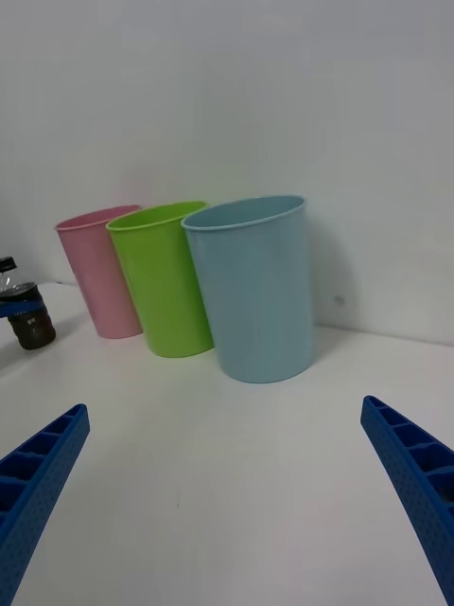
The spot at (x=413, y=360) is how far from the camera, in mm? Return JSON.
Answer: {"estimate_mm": 485}
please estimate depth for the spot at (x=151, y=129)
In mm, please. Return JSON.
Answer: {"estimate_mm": 637}
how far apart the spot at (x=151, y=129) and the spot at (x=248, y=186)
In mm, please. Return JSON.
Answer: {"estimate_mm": 210}
